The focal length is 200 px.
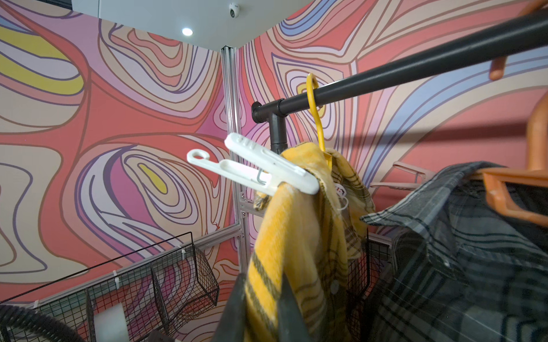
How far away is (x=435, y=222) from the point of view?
142 millimetres

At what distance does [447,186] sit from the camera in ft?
0.467

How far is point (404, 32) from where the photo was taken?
1.155 ft

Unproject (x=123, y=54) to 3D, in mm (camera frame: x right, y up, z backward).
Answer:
(-367, 267, -457)

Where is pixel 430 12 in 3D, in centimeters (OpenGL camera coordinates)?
(25.1, 23.7, -32.8)

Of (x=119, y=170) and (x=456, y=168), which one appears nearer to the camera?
(x=456, y=168)

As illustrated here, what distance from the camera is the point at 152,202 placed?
1.674 ft

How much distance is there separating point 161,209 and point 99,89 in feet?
1.006

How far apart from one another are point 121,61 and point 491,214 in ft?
2.185

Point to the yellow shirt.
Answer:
(299,238)

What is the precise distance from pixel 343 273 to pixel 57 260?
58.1 centimetres

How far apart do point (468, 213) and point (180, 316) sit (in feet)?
2.162

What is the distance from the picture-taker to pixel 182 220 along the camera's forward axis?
568mm

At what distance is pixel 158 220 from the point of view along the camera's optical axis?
52.3cm

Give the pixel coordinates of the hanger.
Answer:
[316, 118]

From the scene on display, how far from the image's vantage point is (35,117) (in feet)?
1.177

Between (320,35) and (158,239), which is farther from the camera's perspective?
(158,239)

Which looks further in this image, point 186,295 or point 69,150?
point 186,295

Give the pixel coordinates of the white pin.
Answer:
[263, 170]

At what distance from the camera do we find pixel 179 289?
0.557 meters
